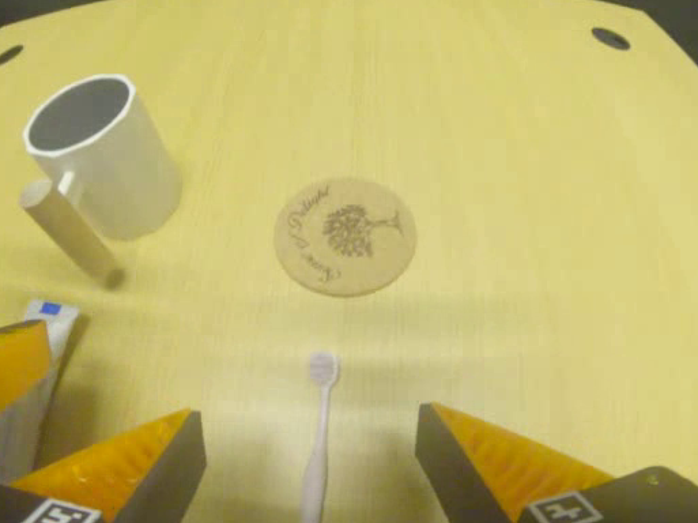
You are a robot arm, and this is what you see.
The gripper's maximum opening is 0.07 metres. Is the round wooden coaster at x=343, y=226 too wide to go between the fingers? Answer yes or no.
yes
left or right: which way does the white cup at x=95, y=145 go to reach the toothbrush at x=325, y=367?
right
Is the round wooden coaster at x=343, y=226 positioned on the right or on the left of the white cup at x=95, y=145, as seen in the image?
right
Measured from the toothbrush at x=325, y=367, is the white cup at x=95, y=145 up or down in the camera frame?
up
Which direction on screen, down or up, brings the toothbrush at x=325, y=367 to the round wooden coaster at x=343, y=226?
up
